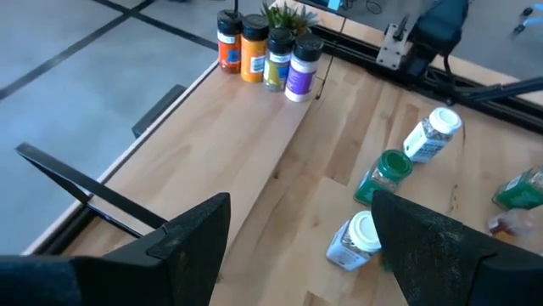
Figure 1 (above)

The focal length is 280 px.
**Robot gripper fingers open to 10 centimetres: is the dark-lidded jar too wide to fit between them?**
no

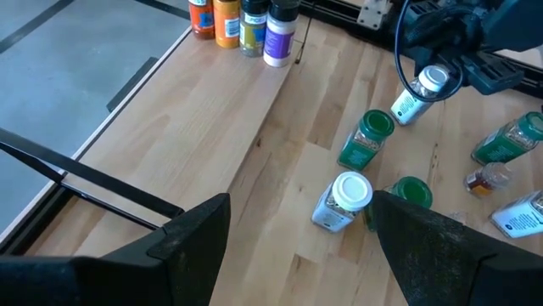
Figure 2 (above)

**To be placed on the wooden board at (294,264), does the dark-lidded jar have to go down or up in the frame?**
down

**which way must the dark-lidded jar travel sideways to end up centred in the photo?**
left

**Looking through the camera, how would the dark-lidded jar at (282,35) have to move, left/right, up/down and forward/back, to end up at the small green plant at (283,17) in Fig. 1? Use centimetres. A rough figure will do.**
right by 1 centimetre, up by 9 centimetres, forward by 12 centimetres

